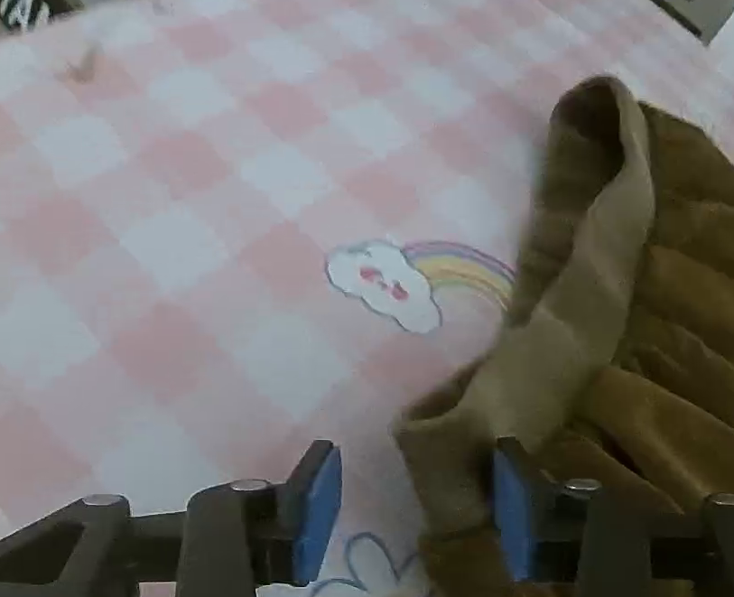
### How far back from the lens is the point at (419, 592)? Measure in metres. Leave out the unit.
0.17

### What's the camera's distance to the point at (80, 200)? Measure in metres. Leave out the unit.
0.20

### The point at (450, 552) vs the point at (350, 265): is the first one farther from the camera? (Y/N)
N

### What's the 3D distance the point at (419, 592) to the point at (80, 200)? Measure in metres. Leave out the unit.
0.15

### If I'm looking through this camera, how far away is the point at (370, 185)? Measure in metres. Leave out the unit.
0.25

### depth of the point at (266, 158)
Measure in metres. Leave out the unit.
0.24

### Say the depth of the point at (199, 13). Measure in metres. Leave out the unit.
0.27

